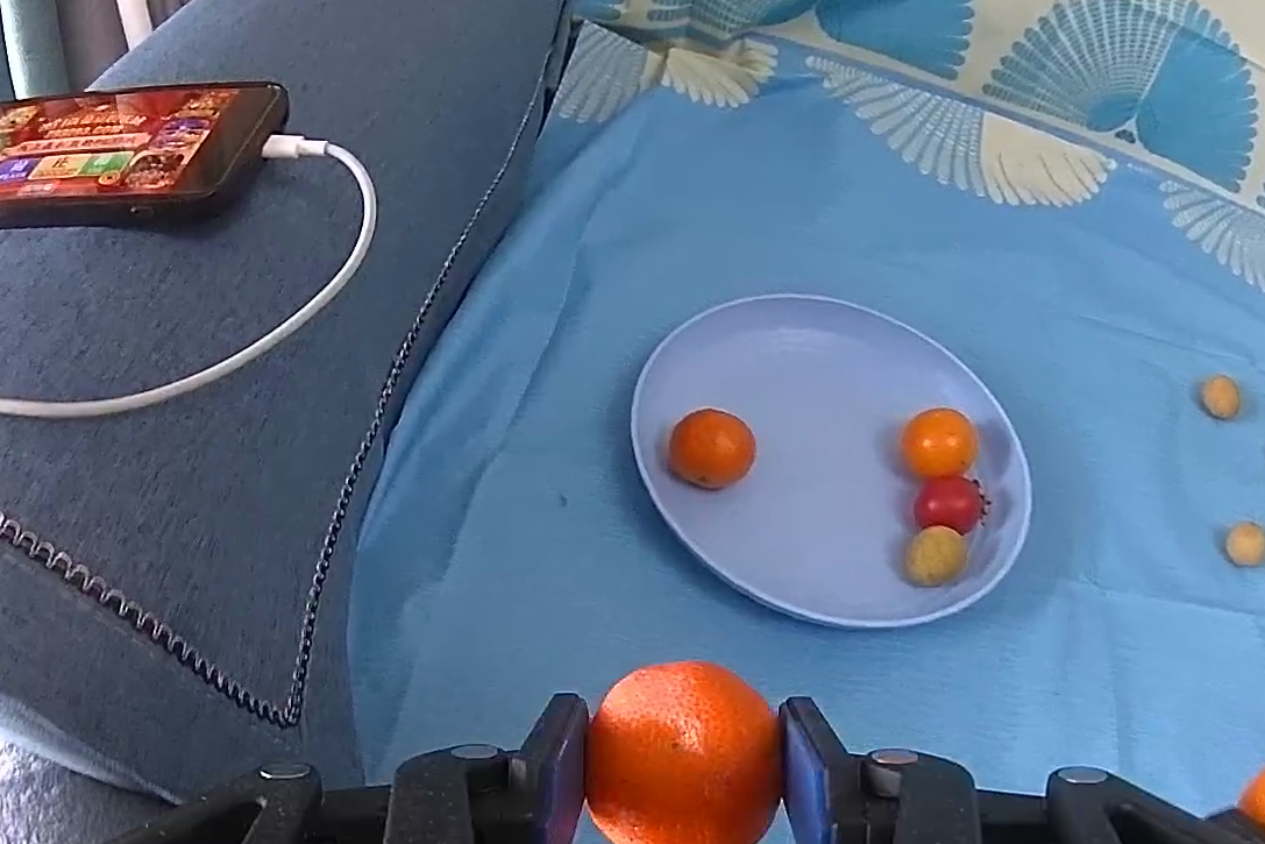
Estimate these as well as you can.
The real-world width of the lilac plate at x=825, y=377 is close to 193 mm.
The small red fruit at x=954, y=503 lies at roughly 384 mm from the camera.
The camera is separated from the lilac plate at x=825, y=377 by 435 mm.
